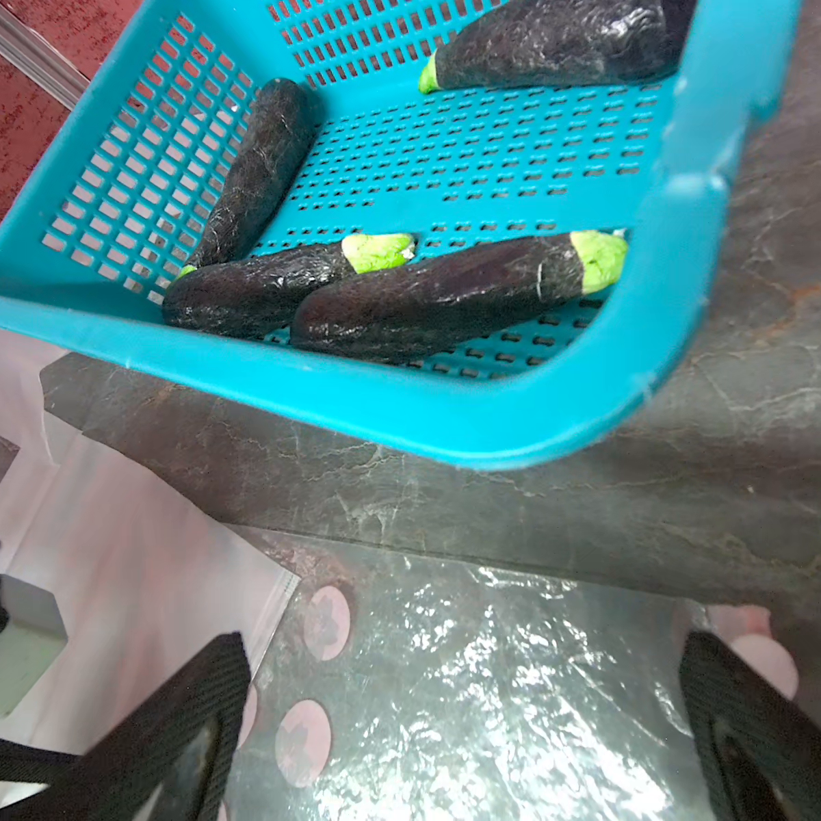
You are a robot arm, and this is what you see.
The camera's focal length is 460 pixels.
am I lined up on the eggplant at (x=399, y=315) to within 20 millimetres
no

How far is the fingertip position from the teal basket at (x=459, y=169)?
236 millimetres

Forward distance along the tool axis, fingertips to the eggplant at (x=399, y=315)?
122 millimetres

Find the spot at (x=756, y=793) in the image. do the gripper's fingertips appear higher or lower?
higher

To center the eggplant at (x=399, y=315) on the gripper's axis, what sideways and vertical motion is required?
left 27 millimetres, then up 33 millimetres

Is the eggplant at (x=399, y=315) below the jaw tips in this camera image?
no

